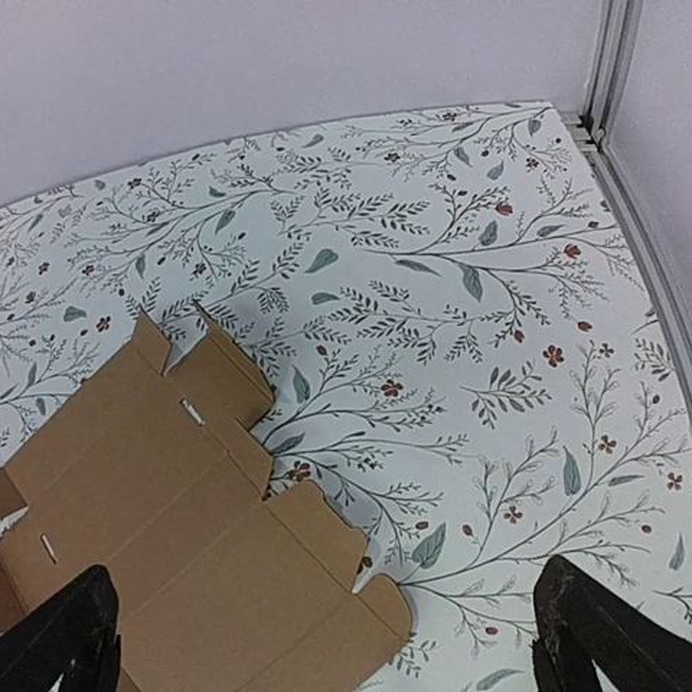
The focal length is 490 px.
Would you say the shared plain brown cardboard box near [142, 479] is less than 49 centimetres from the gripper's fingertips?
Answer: Yep
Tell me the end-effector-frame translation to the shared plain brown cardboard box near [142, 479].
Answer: Left: 14.0 centimetres / down: 16.2 centimetres / forward: 22.2 centimetres
